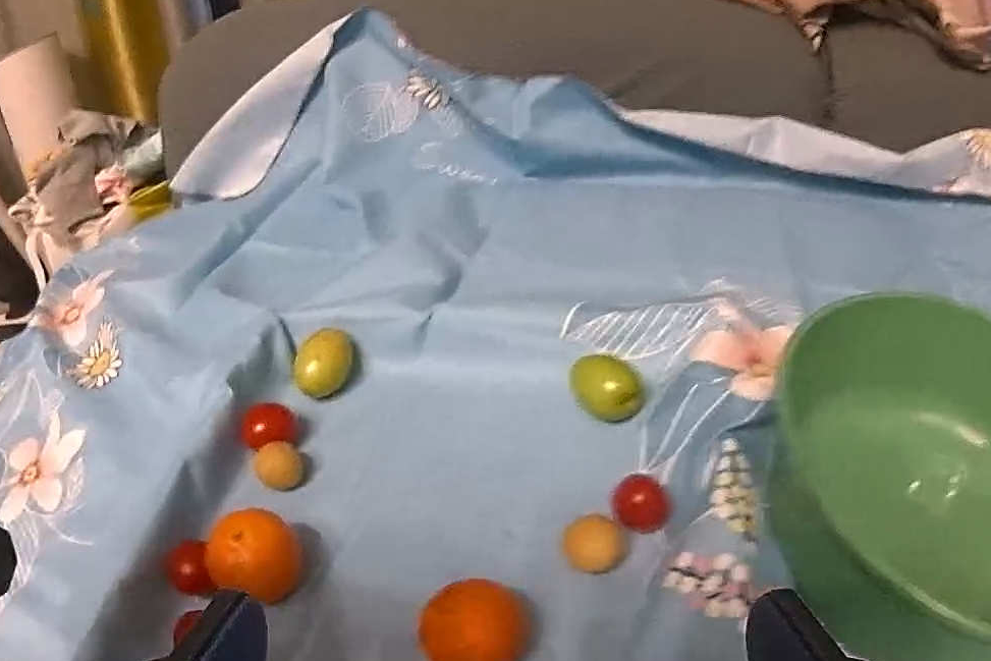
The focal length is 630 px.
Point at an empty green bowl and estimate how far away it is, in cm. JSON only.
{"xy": [959, 496], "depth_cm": 27.7}
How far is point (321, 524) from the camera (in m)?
0.313
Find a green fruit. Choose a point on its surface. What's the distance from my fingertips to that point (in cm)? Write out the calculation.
Where the fingertips would meet: pixel (512, 592), depth ≈ 12.9 cm
Green fruit: pixel (605, 386), depth ≈ 33.4 cm
Ahead = object depth - fingertip depth = 33.4 - 12.9 = 20.5 cm
Right of the fingertips ≈ 5.1 cm
Down from the fingertips ≈ -5.4 cm
Straight-line distance = √(ahead² + right² + down²) = √(20.5² + 5.1² + (-5.4)²) = 21.8 cm
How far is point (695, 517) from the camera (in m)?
0.269
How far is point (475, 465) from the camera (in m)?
0.333
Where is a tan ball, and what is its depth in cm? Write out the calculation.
Location: (593, 542)
Edge pixels: (580, 516), (608, 572)
Size in the image = √((608 - 580)² + (572 - 516)²) = 63 px
Real size ≈ 2.8 cm
Distance from the camera = focal length × real size / size in the image = 630 × 2.8 / 63 = 28.0 cm
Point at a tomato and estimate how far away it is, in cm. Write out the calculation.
Location: (641, 503)
Edge pixels: (619, 483), (662, 526)
Size in the image = √((662 - 619)² + (526 - 483)²) = 61 px
Real size ≈ 2.9 cm
Distance from the camera = focal length × real size / size in the image = 630 × 2.9 / 61 = 30.0 cm
